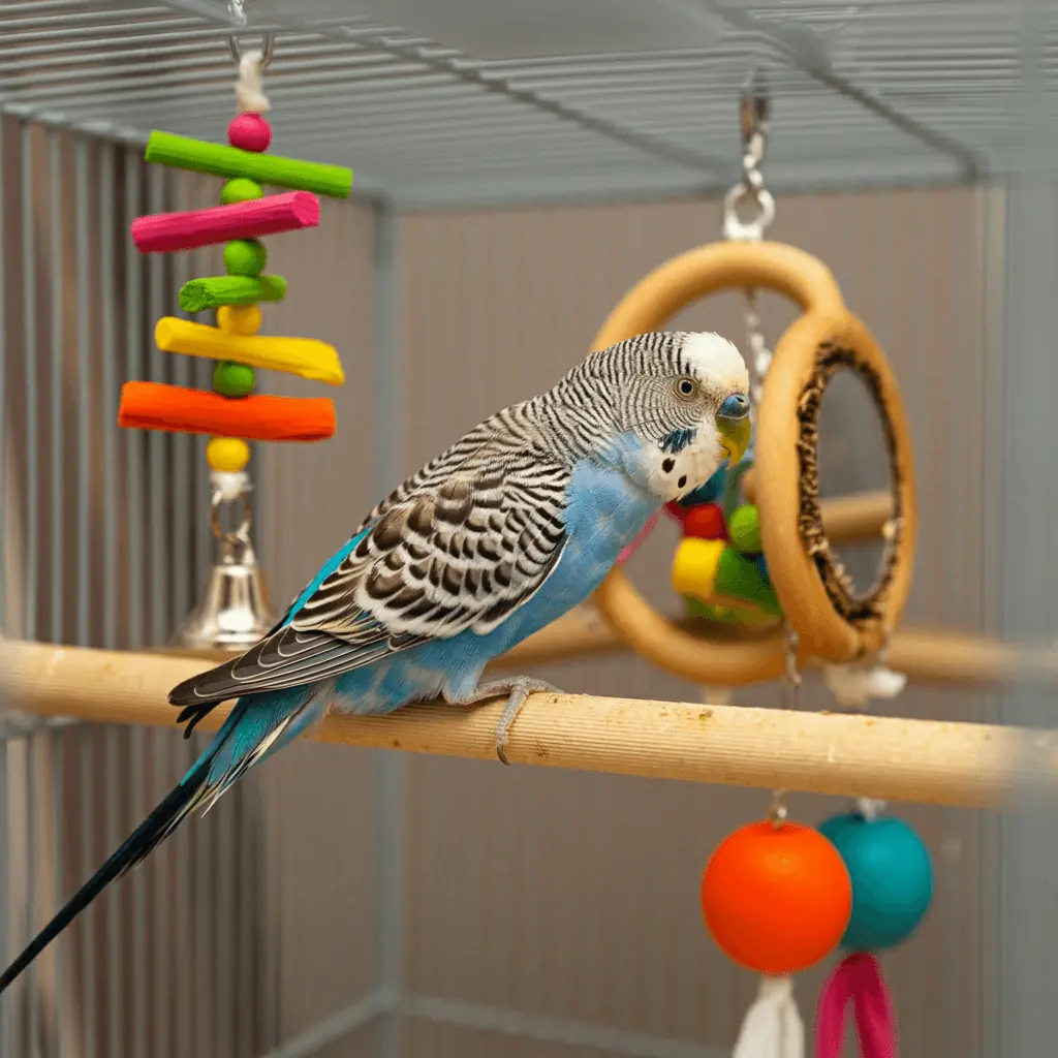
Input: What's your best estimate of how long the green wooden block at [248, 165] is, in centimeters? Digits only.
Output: 4
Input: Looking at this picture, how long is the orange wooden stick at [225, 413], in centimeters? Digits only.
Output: 5
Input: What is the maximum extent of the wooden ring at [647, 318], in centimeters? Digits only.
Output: 10
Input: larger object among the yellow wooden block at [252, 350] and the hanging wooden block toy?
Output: hanging wooden block toy
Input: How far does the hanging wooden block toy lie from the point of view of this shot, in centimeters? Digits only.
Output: 44
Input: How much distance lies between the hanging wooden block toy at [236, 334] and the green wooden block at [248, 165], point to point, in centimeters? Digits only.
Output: 4
